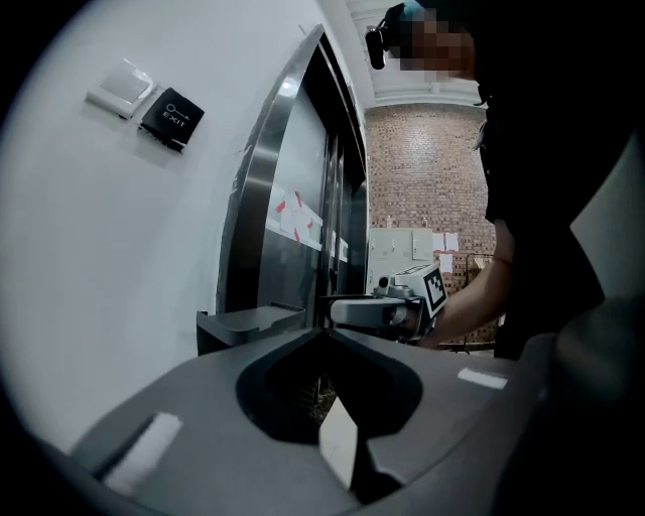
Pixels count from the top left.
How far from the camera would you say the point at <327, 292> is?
approximately 60.3 cm

